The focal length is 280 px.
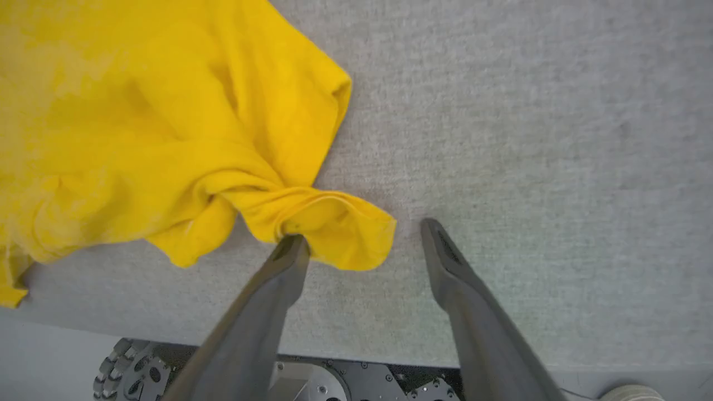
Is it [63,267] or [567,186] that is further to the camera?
[63,267]

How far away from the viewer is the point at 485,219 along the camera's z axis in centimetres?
11.3

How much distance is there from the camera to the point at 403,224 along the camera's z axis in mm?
121

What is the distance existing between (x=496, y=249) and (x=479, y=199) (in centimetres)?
2.3

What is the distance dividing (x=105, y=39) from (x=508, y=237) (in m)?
0.190

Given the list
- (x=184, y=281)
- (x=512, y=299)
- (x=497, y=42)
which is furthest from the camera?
(x=184, y=281)

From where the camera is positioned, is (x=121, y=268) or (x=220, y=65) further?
(x=121, y=268)

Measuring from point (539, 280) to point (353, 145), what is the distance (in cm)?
9.8

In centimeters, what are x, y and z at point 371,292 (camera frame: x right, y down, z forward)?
(0.7, 4.5, 13.4)

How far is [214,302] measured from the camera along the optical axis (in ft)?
0.494

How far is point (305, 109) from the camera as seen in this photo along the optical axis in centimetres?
10.4

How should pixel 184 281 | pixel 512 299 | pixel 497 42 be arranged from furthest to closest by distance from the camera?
pixel 184 281
pixel 512 299
pixel 497 42

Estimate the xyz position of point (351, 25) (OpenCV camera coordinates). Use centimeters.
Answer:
(-0.2, -6.5, 10.2)

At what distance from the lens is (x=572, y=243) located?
0.109m

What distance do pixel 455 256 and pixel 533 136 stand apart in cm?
5.4

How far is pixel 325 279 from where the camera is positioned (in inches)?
5.35

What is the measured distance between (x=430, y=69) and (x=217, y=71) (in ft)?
0.267

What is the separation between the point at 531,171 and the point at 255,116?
0.355 ft

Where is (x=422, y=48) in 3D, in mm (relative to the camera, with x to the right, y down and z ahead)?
(24, -55, 100)

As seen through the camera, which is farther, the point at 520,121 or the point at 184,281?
the point at 184,281

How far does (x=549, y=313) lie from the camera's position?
119mm

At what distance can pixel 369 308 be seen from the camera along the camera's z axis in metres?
0.136

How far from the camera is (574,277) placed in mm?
112
